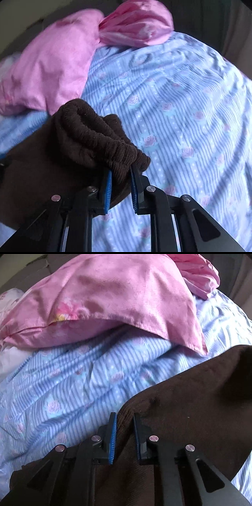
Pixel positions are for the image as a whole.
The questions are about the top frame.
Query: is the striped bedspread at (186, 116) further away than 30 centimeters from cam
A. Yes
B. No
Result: B.
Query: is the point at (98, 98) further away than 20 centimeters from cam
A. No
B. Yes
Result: B.
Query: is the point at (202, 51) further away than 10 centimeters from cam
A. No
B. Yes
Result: B.
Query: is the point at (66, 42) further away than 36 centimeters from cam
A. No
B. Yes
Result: A.
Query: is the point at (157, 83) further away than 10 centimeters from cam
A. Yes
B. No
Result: A.
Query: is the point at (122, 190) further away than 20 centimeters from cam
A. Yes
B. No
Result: B.
